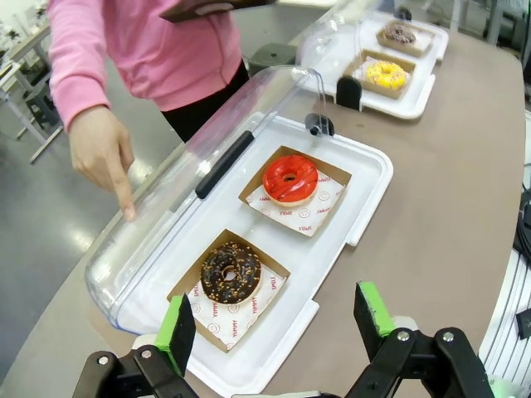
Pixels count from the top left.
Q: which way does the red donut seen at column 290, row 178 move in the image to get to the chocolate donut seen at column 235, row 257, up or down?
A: down
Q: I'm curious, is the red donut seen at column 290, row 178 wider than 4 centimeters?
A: Yes.
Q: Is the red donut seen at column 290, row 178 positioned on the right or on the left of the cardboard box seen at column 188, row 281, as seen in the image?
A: right
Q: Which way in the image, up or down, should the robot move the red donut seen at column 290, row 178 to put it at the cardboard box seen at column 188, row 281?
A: down
